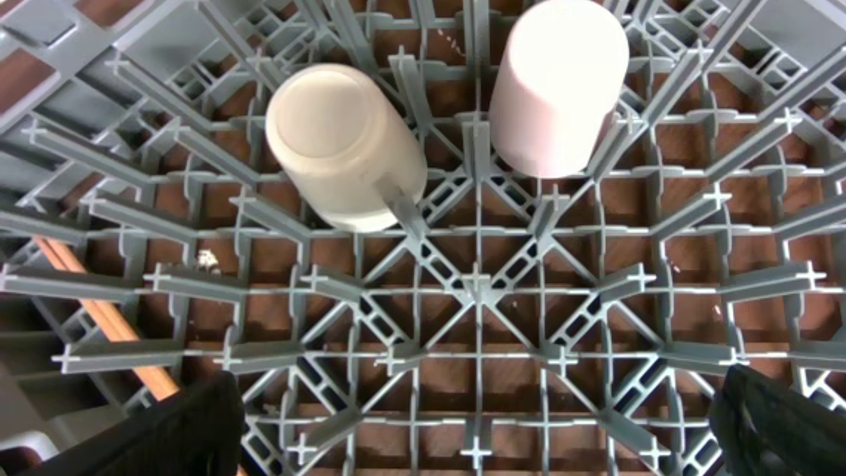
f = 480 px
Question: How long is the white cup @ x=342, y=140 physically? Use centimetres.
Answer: around 9.5cm

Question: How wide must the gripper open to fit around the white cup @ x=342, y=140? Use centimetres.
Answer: around 6.0cm

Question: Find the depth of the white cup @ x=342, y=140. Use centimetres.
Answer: around 21.9cm

